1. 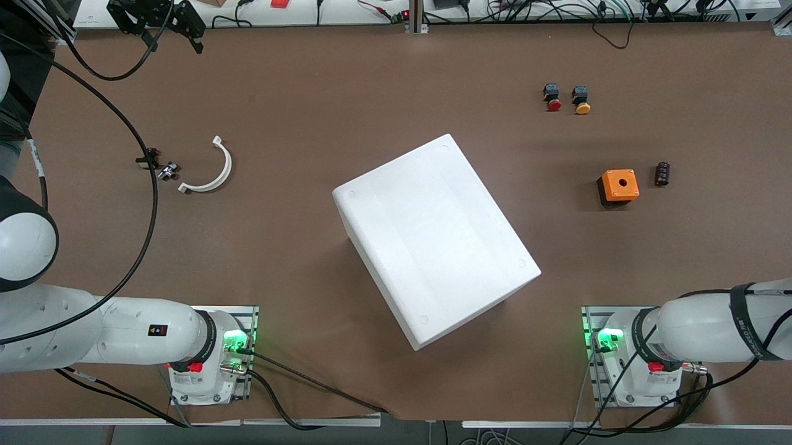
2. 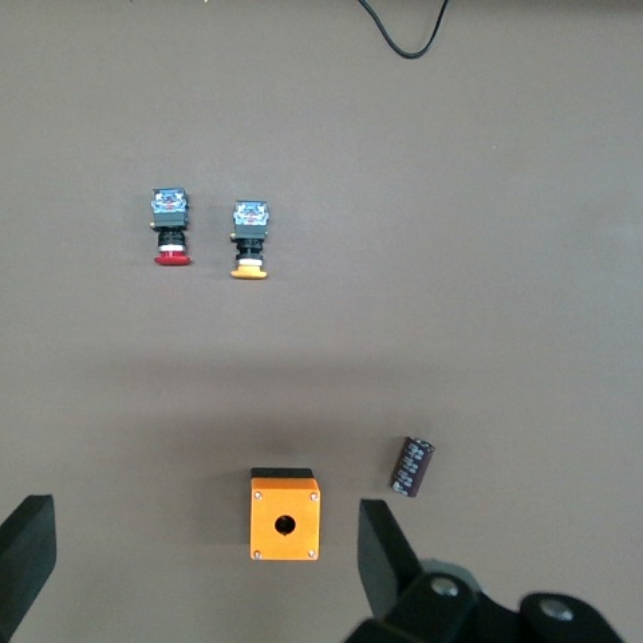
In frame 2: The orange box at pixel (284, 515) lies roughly 40.8 centimeters from the fingertips.
